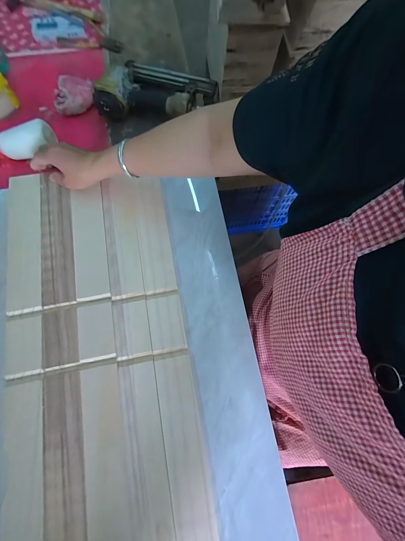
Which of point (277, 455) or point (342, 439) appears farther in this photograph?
point (277, 455)

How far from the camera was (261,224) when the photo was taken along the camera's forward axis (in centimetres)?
116.3

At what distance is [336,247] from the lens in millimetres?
188

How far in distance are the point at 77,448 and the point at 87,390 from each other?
3.22 inches

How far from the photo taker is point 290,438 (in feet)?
1.369

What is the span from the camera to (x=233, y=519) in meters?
0.337

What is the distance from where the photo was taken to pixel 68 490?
0.337 metres

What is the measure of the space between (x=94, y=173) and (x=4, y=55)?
490mm

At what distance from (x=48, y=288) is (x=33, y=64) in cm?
60.1

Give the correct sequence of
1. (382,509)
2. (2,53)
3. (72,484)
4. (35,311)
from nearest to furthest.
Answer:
(382,509), (72,484), (35,311), (2,53)

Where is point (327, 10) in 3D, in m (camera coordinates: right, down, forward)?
(0.207, -0.431, 0.397)

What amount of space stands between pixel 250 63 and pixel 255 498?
74.9 centimetres

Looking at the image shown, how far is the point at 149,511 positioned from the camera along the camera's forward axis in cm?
32.6

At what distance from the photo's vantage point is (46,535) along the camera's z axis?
315 mm

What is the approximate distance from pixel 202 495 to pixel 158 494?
0.063 meters

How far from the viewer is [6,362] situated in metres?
0.378

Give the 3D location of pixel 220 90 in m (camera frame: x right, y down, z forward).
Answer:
(0.039, -0.398, 0.529)

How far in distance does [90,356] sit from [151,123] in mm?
496

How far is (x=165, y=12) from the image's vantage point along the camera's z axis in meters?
0.640

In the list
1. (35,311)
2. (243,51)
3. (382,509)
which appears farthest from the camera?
(243,51)

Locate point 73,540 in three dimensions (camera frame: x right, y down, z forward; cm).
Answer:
(-17.2, 36.0, 31.9)

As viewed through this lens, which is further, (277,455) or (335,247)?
(277,455)

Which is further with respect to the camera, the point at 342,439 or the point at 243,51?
the point at 243,51
